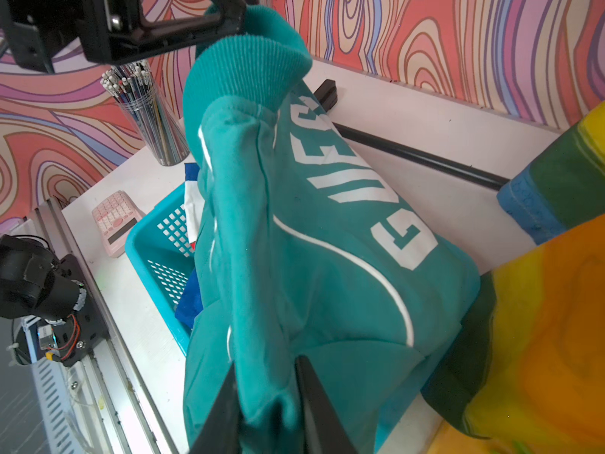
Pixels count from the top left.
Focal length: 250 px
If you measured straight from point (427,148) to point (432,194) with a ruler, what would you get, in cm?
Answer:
Approximately 10 cm
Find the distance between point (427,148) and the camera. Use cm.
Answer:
Approximately 49 cm
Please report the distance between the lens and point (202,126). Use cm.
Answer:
Approximately 10 cm
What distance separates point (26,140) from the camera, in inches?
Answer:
Approximately 18 in
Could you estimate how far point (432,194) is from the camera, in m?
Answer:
Approximately 0.44 m
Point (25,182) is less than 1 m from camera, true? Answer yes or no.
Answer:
Yes
